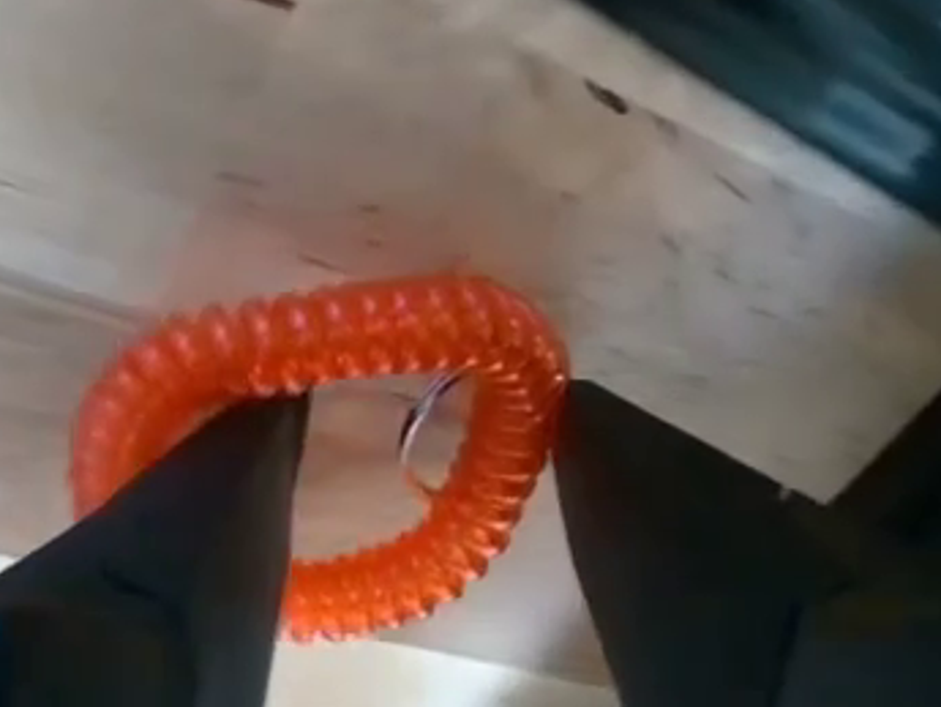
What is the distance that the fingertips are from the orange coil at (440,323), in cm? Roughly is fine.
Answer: 2 centimetres
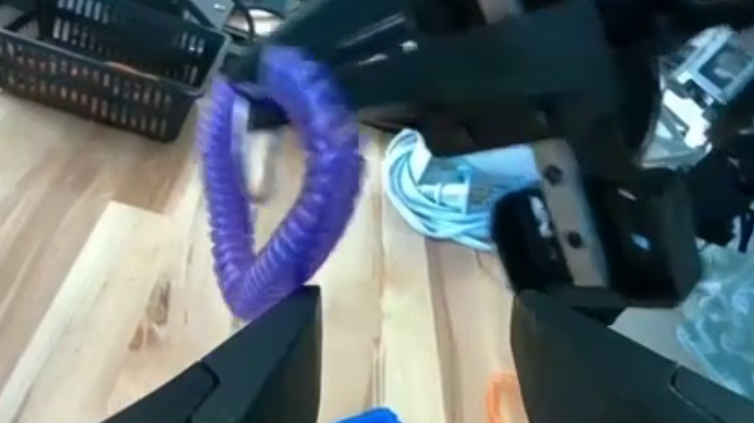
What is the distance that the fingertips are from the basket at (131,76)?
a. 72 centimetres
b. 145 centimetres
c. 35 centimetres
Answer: c
